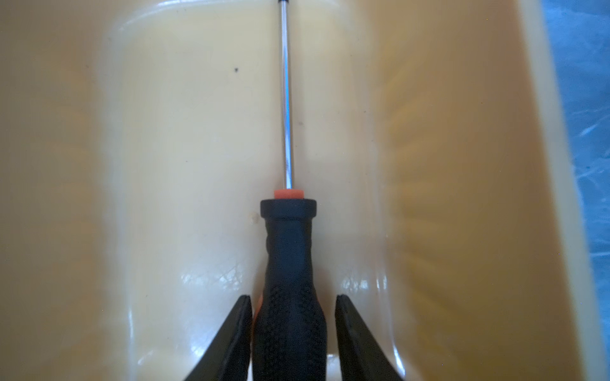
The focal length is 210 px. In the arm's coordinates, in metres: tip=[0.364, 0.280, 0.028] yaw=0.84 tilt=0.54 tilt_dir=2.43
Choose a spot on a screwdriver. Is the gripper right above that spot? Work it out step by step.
Screwdriver: pixel (289, 339)
Going straight down, the gripper lands at: (296, 307)
Error right in the image ≈ -0.002 m
Error up in the image ≈ -0.002 m
Image right, in the arm's axes = (cos(yaw), sin(yaw)) = (cos(0.84), sin(0.84)) = (0.667, 0.745)
Image up, in the arm's axes = (-sin(yaw), cos(yaw)) = (-0.745, 0.667)
Move = error right * image right + error up * image up = -0.002 * (0.667, 0.745) + (-0.002) * (-0.745, 0.667) = (0.000, -0.003) m
Goal = tip + move = (0.364, 0.280) + (0.000, -0.003) = (0.364, 0.277) m
Distance to move = sqrt(0.000^2 + (-0.003)^2) = 0.003 m
Lined up (within 0.02 m)? 0.003 < 0.02, so yes
